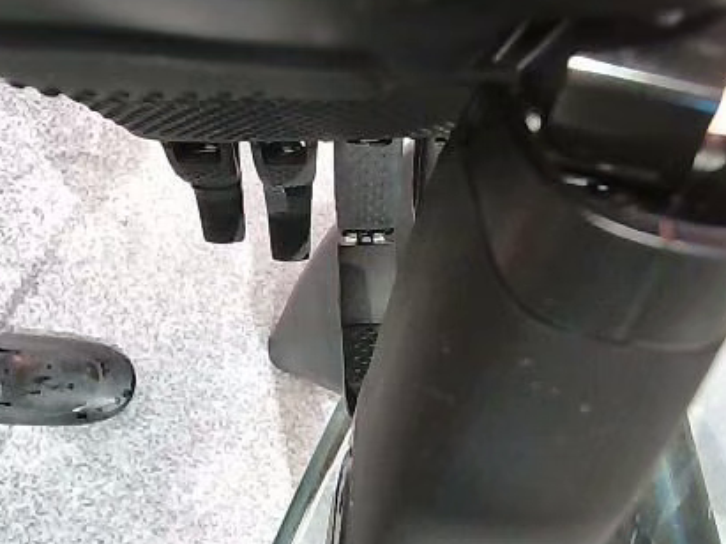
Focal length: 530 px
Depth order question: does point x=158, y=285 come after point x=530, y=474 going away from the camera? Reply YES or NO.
YES

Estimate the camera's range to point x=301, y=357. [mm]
493 millimeters

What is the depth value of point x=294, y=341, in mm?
496 millimeters

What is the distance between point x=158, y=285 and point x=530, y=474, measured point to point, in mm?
464 millimeters

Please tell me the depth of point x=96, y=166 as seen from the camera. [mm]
471 millimeters

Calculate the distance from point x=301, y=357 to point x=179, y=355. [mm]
112 millimeters

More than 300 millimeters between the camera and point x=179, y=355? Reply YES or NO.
YES

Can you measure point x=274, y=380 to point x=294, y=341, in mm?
49 millimeters

